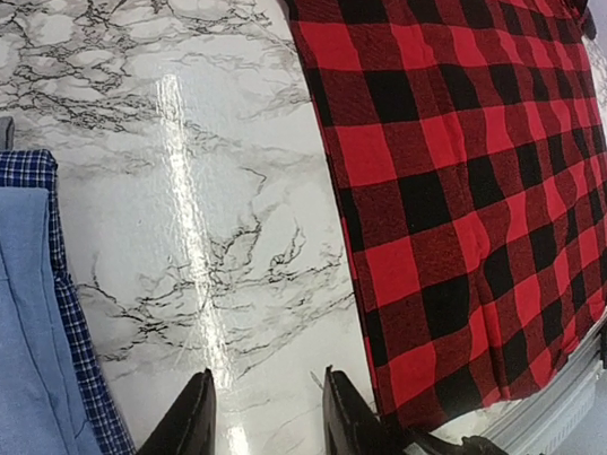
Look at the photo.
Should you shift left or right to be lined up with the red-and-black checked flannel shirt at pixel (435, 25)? The answer is right.
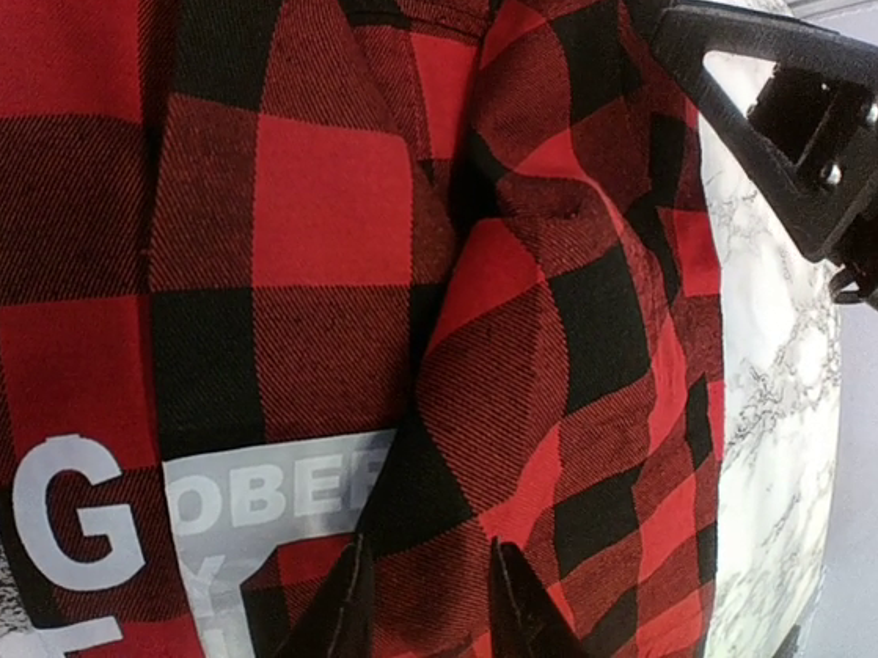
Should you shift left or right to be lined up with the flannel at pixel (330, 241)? The answer is left.
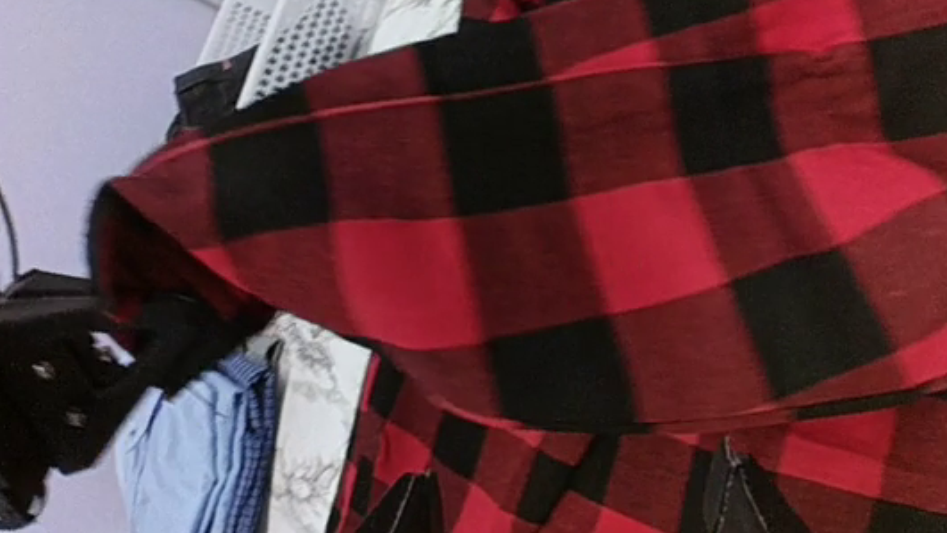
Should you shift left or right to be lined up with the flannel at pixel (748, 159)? The answer is right.
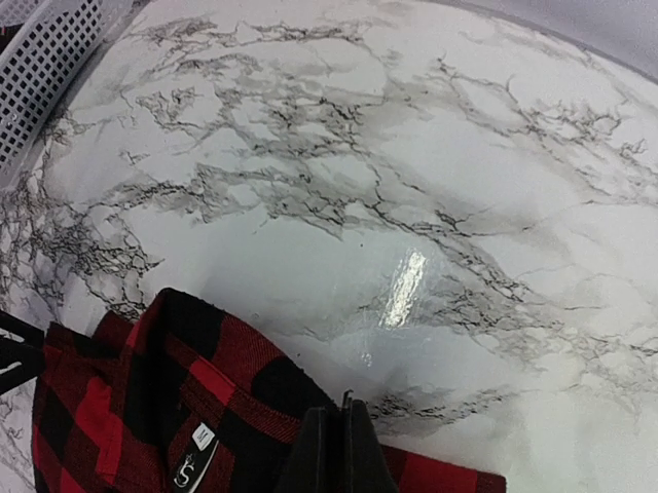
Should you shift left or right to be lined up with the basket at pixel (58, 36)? The answer is left.
